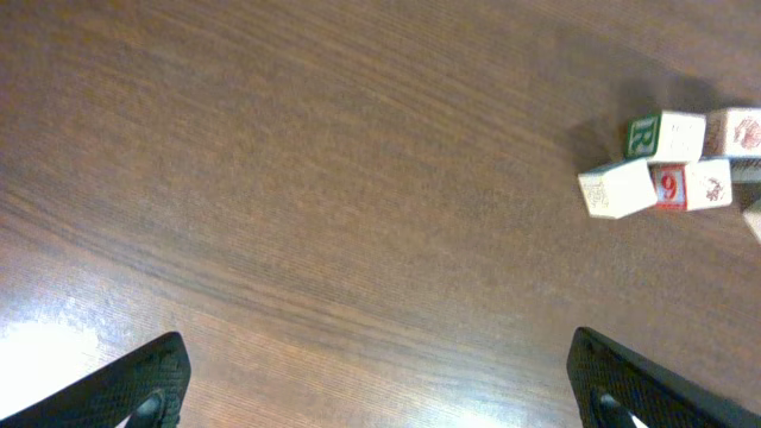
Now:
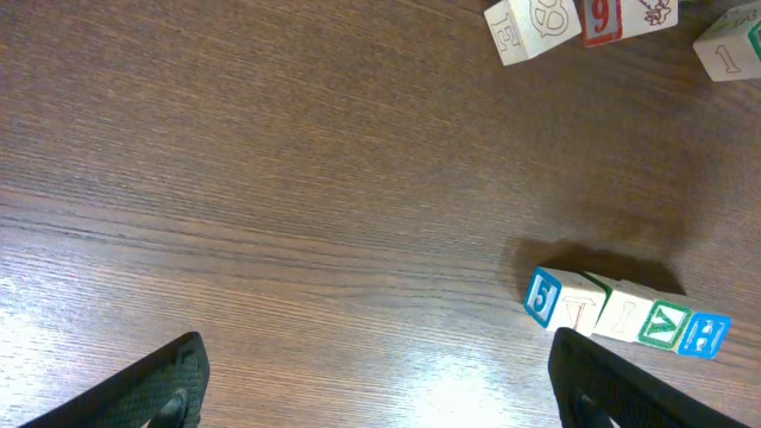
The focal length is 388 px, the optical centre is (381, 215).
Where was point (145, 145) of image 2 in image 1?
[316, 243]
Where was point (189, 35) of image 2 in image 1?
[364, 170]
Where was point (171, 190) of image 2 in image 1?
[326, 279]
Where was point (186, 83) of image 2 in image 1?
[354, 203]
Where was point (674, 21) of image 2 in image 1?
[729, 200]
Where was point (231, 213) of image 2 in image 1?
[367, 303]
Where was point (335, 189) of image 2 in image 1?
[450, 294]
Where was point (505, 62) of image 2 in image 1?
[592, 212]
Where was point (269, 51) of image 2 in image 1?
[418, 187]
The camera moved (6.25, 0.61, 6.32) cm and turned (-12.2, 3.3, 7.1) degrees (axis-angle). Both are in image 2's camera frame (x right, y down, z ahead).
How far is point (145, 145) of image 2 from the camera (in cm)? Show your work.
Match in image 1: (316, 243)
Lens distortion: small
With the camera's turn undone = (316, 243) rotated by (12.2, -3.3, -7.1) degrees = (291, 169)
Disparity in x = 291 - 145 = 146 px
Pixels from centre = 291 - 381 = -90 px
Depth = (focal length * move right - pixels from centre * move ahead) / disparity = (388 * 6.25 - (-90) * 6.32) / 146 = (2425 - (-568.8)) / 146 = 2993.8 / 146 = 20.5 cm
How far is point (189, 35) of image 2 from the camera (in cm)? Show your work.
Match in image 1: (364, 170)
Lens distortion: small
With the camera's turn undone = (364, 170) rotated by (12.2, -3.3, -7.1) degrees = (329, 87)
Disparity in x = 329 - 189 = 140 px
Pixels from centre = 329 - 381 = -52 px
Depth = (focal length * move right - pixels from centre * move ahead) / disparity = (388 * 6.25 - (-52) * 6.32) / 140 = (2425 - (-328.64)) / 140 = 2753.64 / 140 = 19.7 cm
